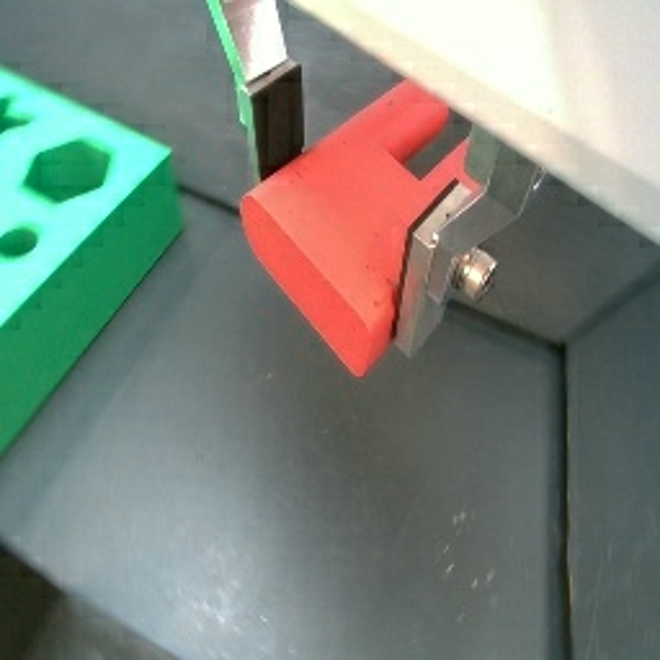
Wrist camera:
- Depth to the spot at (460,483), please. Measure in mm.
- approximately 221 mm
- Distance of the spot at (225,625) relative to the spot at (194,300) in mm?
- approximately 152 mm
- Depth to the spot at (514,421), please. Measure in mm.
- approximately 243 mm
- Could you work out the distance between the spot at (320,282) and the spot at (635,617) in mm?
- approximately 172 mm
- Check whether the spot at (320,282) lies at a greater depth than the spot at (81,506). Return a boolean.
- false
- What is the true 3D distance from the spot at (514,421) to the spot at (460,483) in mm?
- approximately 51 mm
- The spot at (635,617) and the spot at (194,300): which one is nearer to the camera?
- the spot at (635,617)
